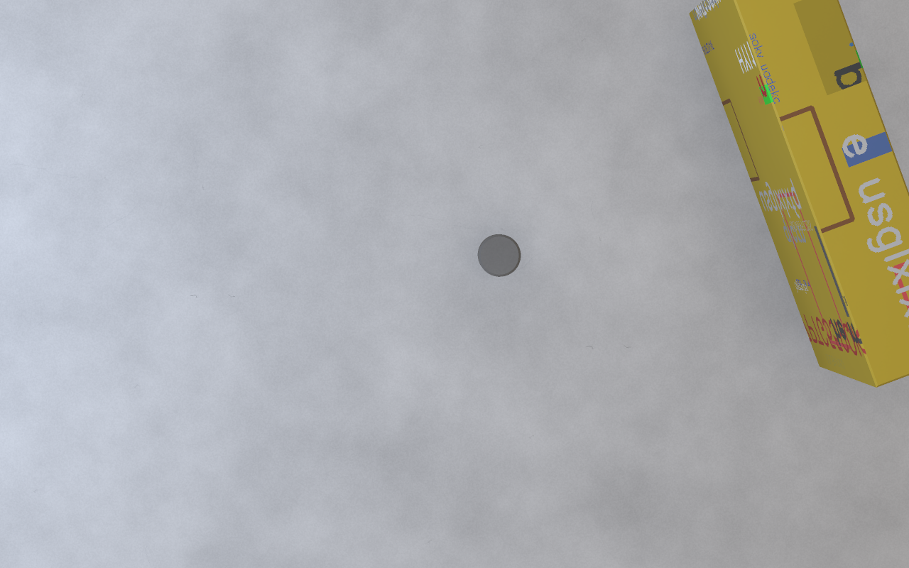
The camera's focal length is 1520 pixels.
(1) Farther one, the surface at [861, 225] or the surface at [768, 361]? Format: JSON
Solution: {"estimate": "surface at [768, 361]"}
(2) If you measured straight from the surface at [749, 111] to the cylinder at pixel [499, 255] with a ruler, what would you get (m)? Round it. Format: JSON
Solution: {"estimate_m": 0.13}
(3) Find the distance between the surface at [843, 407] and the camera. In m, please. Round it. Format: JSON
Solution: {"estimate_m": 0.71}
